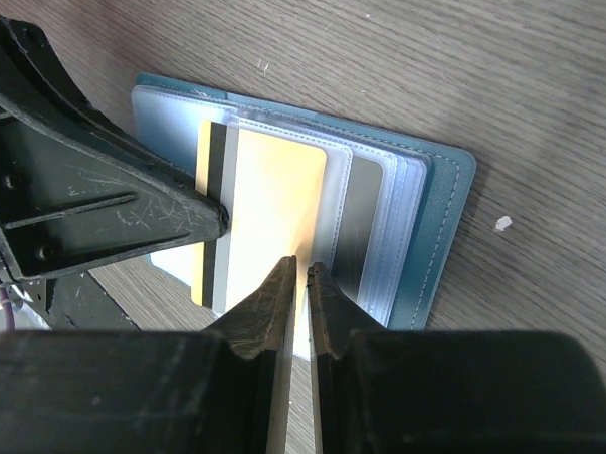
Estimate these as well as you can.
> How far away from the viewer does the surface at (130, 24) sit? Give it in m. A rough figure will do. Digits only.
0.19
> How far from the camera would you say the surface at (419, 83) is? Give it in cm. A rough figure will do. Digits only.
12
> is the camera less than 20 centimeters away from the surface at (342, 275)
yes
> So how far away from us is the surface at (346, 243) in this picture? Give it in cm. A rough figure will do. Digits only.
14
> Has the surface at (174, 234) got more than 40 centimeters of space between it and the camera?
no
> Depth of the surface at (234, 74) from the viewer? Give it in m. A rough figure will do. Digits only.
0.16
